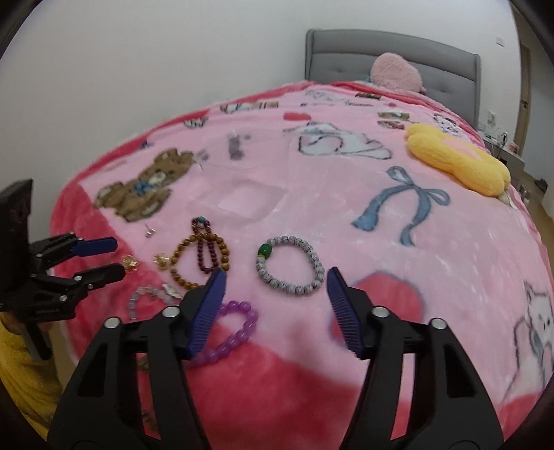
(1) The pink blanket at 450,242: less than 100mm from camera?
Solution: No
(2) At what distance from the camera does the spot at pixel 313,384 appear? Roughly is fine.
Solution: Depth: 106mm.
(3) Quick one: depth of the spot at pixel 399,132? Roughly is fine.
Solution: Approximately 513mm.
